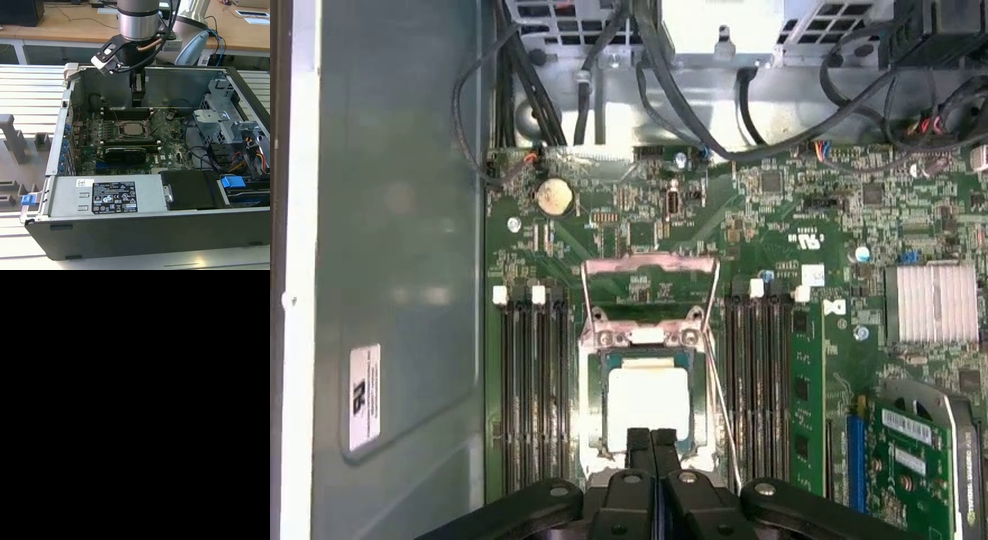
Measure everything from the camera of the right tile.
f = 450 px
Pixel [654, 306] is at a depth of 25 cm.
The cpu cover at [646, 333] lies at roughly 24 cm from the camera.
The camera sees pixel [456, 456] at a depth of 21 cm.
